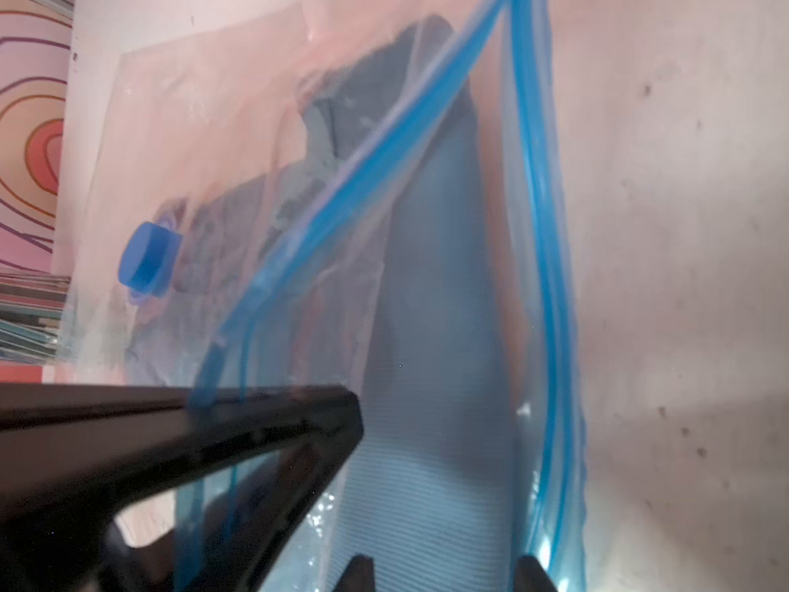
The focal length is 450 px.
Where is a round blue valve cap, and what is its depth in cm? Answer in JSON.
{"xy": [147, 263], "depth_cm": 23.4}
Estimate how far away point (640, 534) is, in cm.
11.0
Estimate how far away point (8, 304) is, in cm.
40.0
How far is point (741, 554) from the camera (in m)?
0.097
